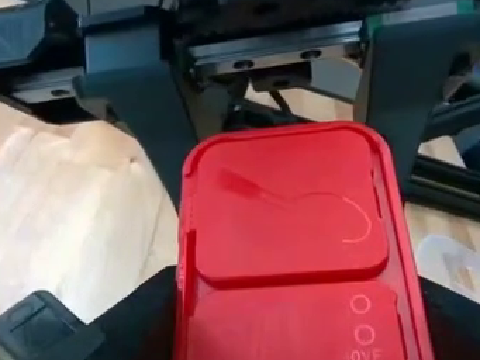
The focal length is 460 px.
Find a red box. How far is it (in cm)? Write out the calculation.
Pixel: (303, 352)
Edges: (178, 280), (417, 280)
Size in pixels = 417 - 178 = 239 px
True size: about 4.6 cm
Distance = focal length * true size / size in pixels = 460 * 4.6 / 239 = 8.9 cm
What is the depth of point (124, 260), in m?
0.338
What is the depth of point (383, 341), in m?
0.080
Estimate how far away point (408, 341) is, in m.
0.081
